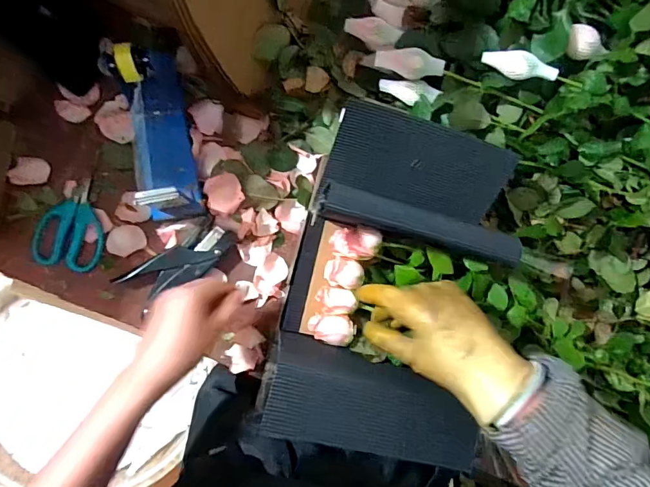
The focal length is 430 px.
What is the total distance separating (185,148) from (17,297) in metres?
0.773

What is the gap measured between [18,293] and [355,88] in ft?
3.105

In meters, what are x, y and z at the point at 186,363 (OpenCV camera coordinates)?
(-0.137, 0.120, 0.441)

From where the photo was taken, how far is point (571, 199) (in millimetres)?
577

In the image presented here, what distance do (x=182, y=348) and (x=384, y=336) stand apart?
0.198 m

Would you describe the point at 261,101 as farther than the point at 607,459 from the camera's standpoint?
Yes

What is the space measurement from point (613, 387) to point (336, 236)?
1.404ft

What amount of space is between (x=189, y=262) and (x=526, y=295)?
17.08 inches

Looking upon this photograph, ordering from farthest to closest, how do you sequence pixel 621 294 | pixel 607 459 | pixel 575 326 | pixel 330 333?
1. pixel 621 294
2. pixel 575 326
3. pixel 330 333
4. pixel 607 459

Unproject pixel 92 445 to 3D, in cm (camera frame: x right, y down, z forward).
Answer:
(-20.0, 17.6, 39.0)

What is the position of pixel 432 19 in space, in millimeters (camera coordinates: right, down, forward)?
(133, -277, 524)

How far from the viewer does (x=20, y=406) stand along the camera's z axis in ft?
3.555

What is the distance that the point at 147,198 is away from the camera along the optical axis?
46.9cm

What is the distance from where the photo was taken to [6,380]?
3.494 feet

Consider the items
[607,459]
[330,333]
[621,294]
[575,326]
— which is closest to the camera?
[607,459]

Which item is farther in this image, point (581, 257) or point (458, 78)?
point (581, 257)

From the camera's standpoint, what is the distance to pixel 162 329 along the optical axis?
43.4 cm

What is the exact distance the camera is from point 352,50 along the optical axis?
0.579 meters

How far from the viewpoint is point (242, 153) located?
0.570 metres

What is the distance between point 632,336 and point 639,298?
62mm

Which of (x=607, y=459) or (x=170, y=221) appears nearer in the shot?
(x=607, y=459)

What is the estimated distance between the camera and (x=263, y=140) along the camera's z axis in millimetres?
583

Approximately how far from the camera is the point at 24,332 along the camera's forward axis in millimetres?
1080
